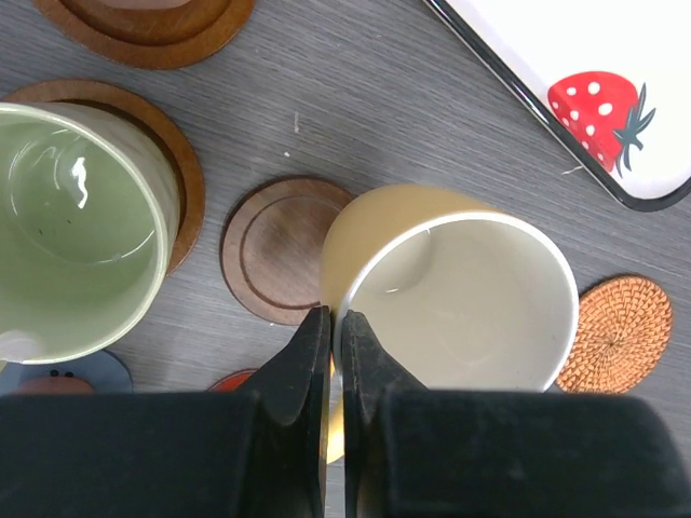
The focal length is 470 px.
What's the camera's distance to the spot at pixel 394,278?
0.236m
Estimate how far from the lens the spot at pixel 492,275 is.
0.185m
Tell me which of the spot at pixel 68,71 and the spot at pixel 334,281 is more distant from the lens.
the spot at pixel 68,71
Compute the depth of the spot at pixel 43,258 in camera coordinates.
0.220m
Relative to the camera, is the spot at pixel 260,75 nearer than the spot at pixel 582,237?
yes
